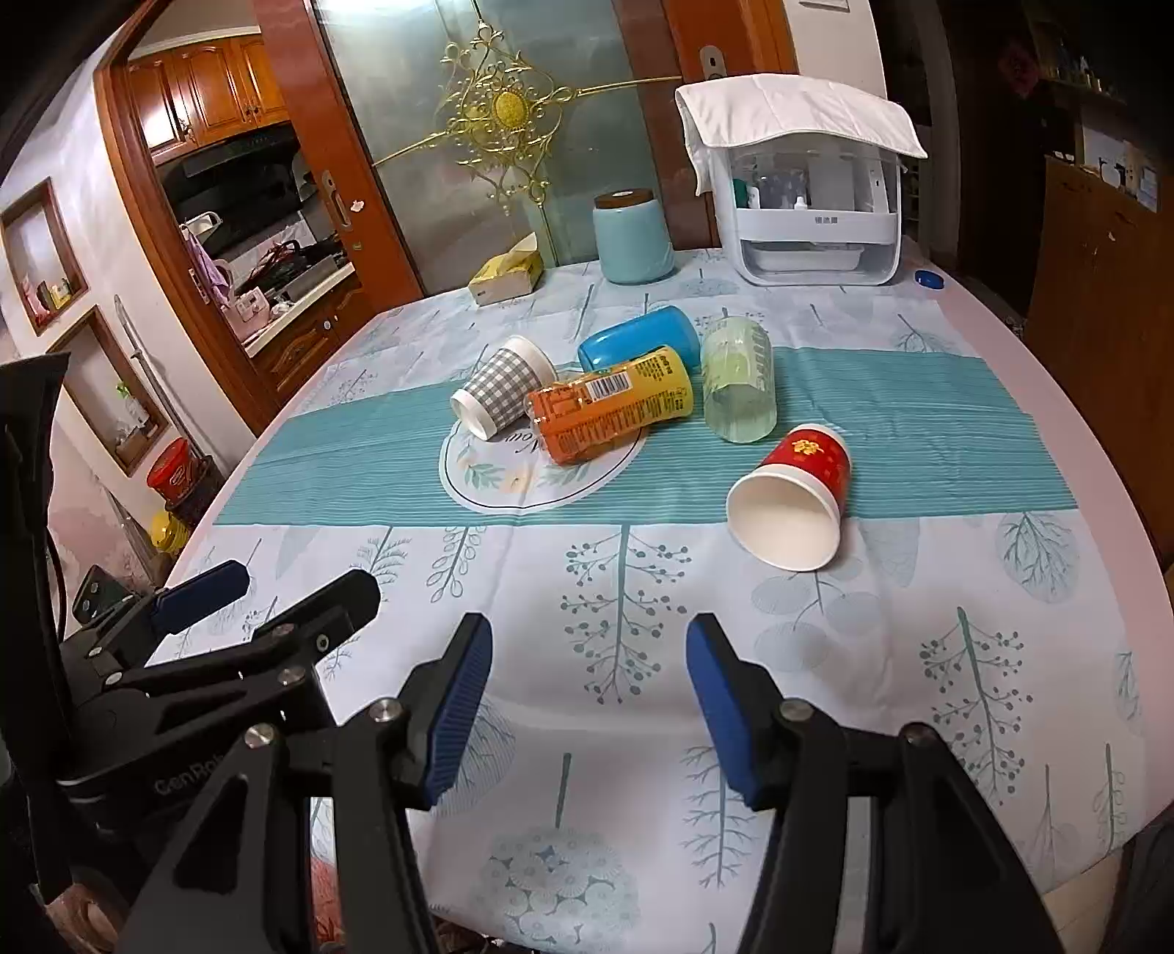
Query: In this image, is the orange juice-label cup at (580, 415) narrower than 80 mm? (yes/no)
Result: Yes
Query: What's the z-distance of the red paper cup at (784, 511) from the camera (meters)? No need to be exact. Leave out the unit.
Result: 0.26
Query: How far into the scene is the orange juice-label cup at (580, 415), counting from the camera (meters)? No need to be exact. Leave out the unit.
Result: 0.34
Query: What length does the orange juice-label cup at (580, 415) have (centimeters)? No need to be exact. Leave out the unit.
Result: 12
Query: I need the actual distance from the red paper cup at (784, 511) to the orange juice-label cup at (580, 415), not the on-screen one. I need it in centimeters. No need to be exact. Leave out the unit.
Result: 16
